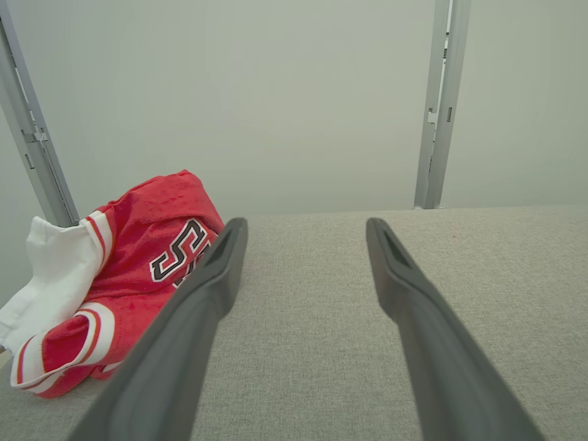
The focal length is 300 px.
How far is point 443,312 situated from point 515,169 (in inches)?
35.60

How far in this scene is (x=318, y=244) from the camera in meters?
0.41

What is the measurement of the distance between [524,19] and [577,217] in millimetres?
477

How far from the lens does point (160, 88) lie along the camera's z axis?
697mm

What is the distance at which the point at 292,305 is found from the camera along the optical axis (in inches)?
12.23

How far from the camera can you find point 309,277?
350 mm

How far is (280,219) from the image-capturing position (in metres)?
0.50

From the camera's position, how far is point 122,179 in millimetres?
796

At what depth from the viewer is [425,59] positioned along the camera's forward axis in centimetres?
66.5

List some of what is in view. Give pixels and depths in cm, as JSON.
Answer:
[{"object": "garment", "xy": [116, 275], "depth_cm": 27.7}]

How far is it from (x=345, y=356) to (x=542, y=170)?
0.84m

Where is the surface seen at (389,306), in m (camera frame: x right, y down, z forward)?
(0.027, 0.024, 0.085)

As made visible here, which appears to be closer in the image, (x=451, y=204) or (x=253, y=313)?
(x=253, y=313)

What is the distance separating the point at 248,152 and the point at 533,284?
2.072 feet

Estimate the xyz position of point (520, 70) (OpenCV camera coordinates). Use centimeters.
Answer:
(53.0, -35.1, 67.1)

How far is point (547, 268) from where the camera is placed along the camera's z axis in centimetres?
33.8

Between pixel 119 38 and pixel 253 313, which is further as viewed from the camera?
pixel 119 38

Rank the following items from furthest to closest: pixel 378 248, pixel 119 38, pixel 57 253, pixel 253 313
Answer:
pixel 119 38 > pixel 253 313 > pixel 57 253 > pixel 378 248
